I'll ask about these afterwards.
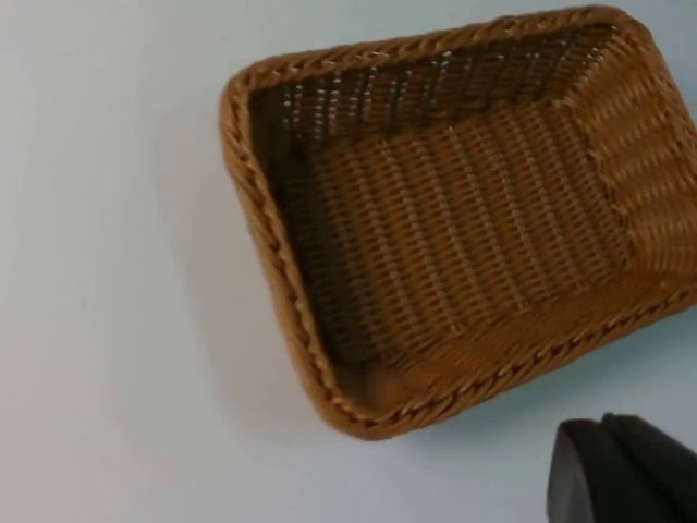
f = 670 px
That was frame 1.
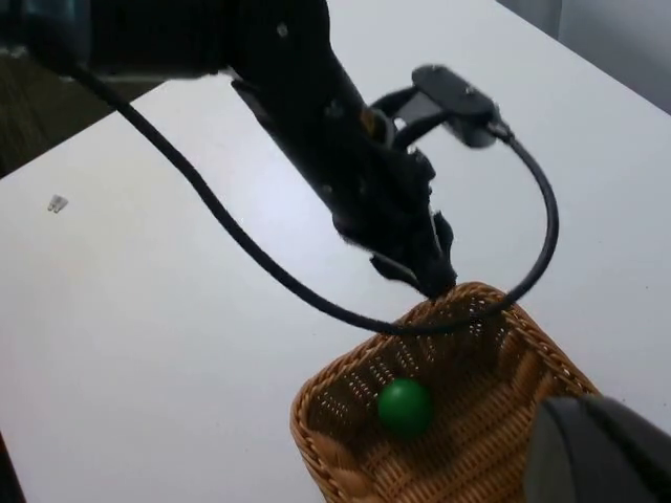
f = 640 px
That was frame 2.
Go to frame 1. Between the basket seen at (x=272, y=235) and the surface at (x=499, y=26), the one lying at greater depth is the surface at (x=499, y=26).
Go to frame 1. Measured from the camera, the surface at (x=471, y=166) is 44.8 centimetres away.
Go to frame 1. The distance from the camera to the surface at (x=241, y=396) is 35.6 centimetres.
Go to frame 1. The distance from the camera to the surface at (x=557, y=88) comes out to 47.9 centimetres.
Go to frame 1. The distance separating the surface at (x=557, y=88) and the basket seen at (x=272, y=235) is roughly 26.1 centimetres.
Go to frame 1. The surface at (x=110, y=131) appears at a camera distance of 38.6 centimetres.
